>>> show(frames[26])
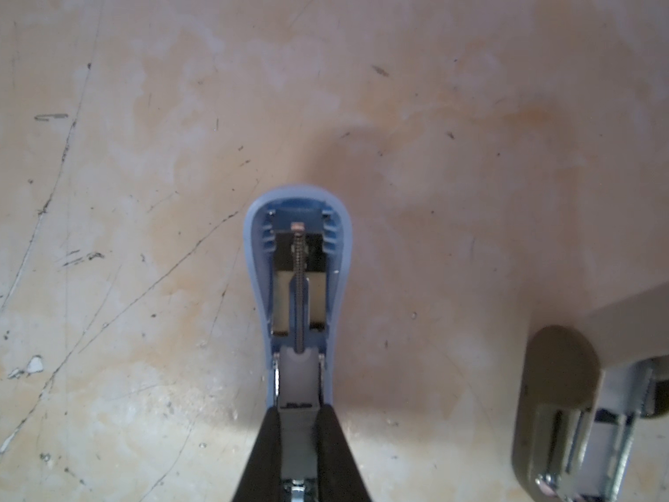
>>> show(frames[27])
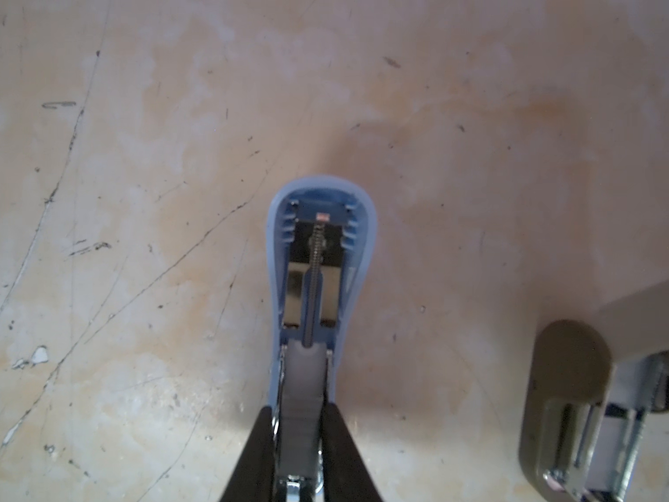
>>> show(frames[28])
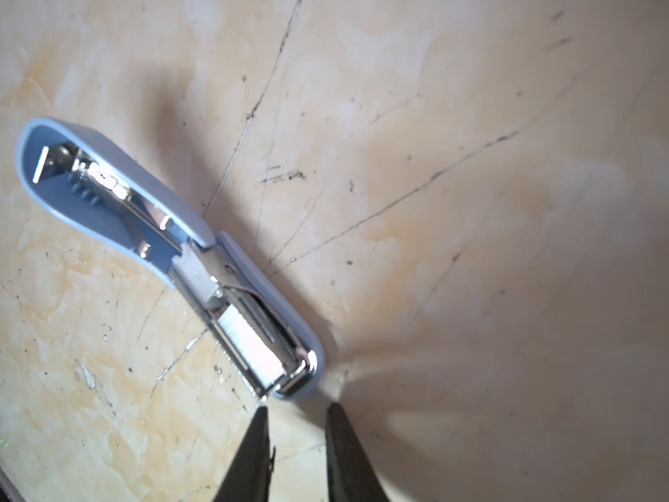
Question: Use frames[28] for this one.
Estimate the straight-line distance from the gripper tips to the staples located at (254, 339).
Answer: 29 mm

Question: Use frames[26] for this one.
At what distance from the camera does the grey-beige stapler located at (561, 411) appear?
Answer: 101 mm

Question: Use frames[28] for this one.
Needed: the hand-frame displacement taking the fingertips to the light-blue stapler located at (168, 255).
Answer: Left by 42 mm; up by 43 mm; forward by 29 mm

